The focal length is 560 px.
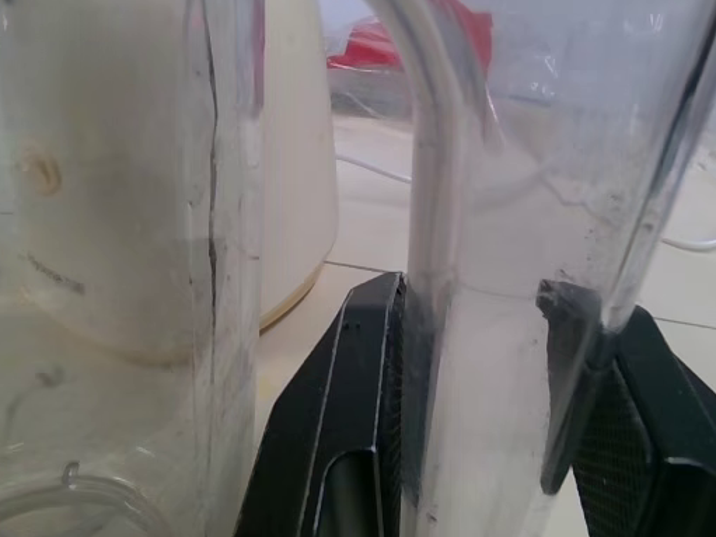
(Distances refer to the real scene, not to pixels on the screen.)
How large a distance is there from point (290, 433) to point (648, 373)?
4.3cm

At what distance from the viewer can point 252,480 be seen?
59 millimetres

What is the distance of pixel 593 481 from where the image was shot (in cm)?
7.0

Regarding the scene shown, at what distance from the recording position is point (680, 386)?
0.209 feet

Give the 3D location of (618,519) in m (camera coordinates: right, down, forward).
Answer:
(0.031, 0.030, 0.064)

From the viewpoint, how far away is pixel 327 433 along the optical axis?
62 mm

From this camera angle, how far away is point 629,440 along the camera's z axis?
6.2cm

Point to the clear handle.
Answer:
[465, 386]

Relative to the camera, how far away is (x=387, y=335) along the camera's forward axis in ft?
0.24

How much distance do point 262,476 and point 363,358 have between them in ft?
0.06

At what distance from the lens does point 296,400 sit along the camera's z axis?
0.07 metres

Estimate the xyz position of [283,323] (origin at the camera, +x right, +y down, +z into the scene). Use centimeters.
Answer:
(-2.7, 2.1, 20.8)

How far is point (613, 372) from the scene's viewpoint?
67 millimetres
